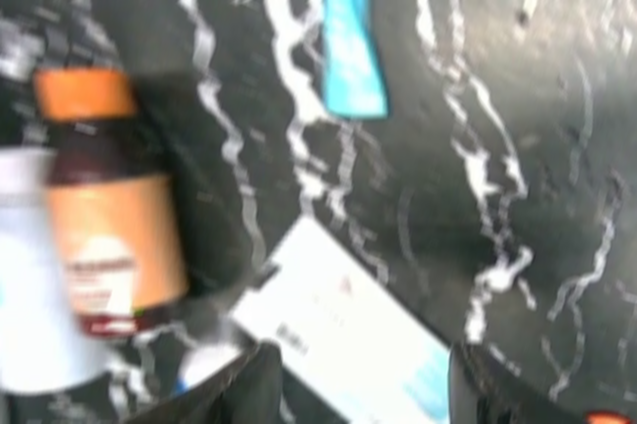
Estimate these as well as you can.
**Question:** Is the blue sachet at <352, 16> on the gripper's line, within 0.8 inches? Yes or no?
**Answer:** no

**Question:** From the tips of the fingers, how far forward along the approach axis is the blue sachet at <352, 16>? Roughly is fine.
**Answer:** 5 inches

